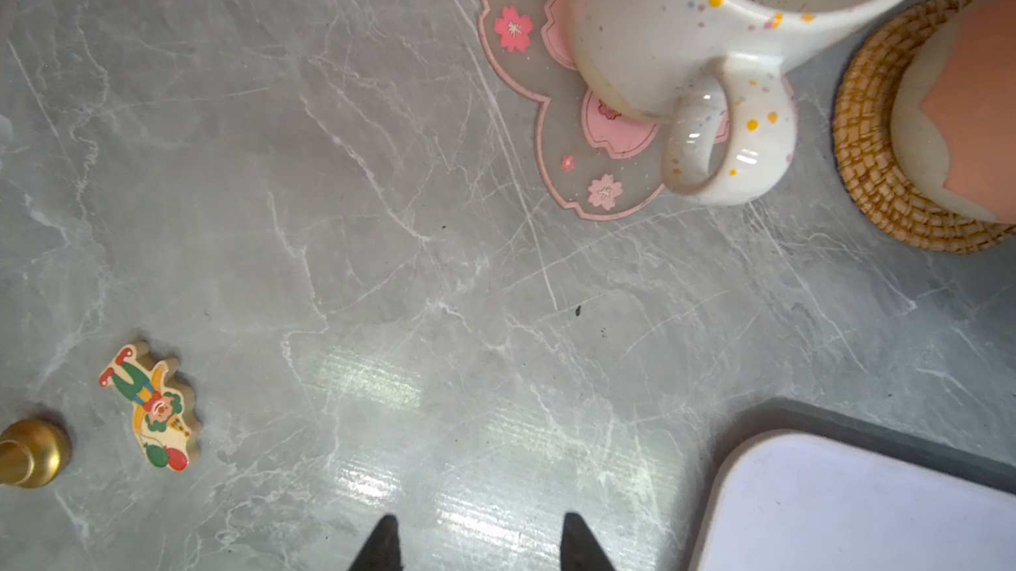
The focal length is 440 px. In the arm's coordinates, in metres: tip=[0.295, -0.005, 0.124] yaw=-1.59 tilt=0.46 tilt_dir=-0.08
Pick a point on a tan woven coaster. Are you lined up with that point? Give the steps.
Tan woven coaster: at (868, 175)
Spot straight below the gripper: (476, 401)
Gap right in the picture ≈ 0.178 m
Gap up in the picture ≈ 0.096 m
Picture right, in the arm's axes = (cos(yaw), sin(yaw)) = (cos(-1.59), sin(-1.59)) = (-0.019, -1.000)
Picture up, in the arm's axes = (-sin(yaw), cos(yaw)) = (1.000, -0.019)
Move = gap right × picture right + gap up × picture up = 0.178 × (-0.019, -1.000) + 0.096 × (1.000, -0.019) = (0.093, -0.180) m
Goal = tip + move = (0.295, -0.005) + (0.093, -0.180) = (0.388, -0.185) m
Distance to move = √(0.093² + (-0.180)²) = 0.203 m
Lined up (within 0.02 m)? 0.203 ≥ 0.02, so no
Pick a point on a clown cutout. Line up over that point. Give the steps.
Clown cutout: at (153, 408)
Spot straight below the gripper: (476, 401)
Gap right in the picture ≈ -0.145 m
Gap up in the picture ≈ 0.001 m
Picture right, in the arm's axes = (cos(yaw), sin(yaw)) = (cos(-1.59), sin(-1.59)) = (-0.019, -1.000)
Picture up, in the arm's axes = (-sin(yaw), cos(yaw)) = (1.000, -0.019)
Move = gap right × picture right + gap up × picture up = -0.145 × (-0.019, -1.000) + 0.001 × (1.000, -0.019) = (0.004, 0.145) m
Goal = tip + move = (0.295, -0.005) + (0.004, 0.145) = (0.299, 0.140) m
Distance to move = √(0.004² + 0.145²) = 0.145 m
Lined up before the move (within 0.02 m)? 0.145 ≥ 0.02, so no
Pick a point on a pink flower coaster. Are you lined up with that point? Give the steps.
Pink flower coaster: at (521, 40)
Spot straight below the gripper: (476, 401)
Gap right in the picture ≈ 0.021 m
Gap up in the picture ≈ 0.154 m
Picture right, in the arm's axes = (cos(yaw), sin(yaw)) = (cos(-1.59), sin(-1.59)) = (-0.019, -1.000)
Picture up, in the arm's axes = (-sin(yaw), cos(yaw)) = (1.000, -0.019)
Move = gap right × picture right + gap up × picture up = 0.021 × (-0.019, -1.000) + 0.154 × (1.000, -0.019) = (0.154, -0.024) m
Goal = tip + move = (0.295, -0.005) + (0.154, -0.024) = (0.449, -0.029) m
Distance to move = √(0.154² + (-0.024)²) = 0.156 m
Lined up (within 0.02 m)? 0.156 ≥ 0.02, so no
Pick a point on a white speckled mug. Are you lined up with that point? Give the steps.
White speckled mug: at (717, 6)
Spot straight below the gripper: (476, 401)
Gap right in the picture ≈ 0.058 m
Gap up in the picture ≈ 0.114 m
Picture right, in the arm's axes = (cos(yaw), sin(yaw)) = (cos(-1.59), sin(-1.59)) = (-0.019, -1.000)
Picture up, in the arm's axes = (-sin(yaw), cos(yaw)) = (1.000, -0.019)
Move = gap right × picture right + gap up × picture up = 0.058 × (-0.019, -1.000) + 0.114 × (1.000, -0.019) = (0.113, -0.060) m
Goal = tip + move = (0.295, -0.005) + (0.113, -0.060) = (0.408, -0.065) m
Distance to move = √(0.113² + (-0.060)²) = 0.128 m
Lined up (within 0.02 m)? 0.128 ≥ 0.02, so no
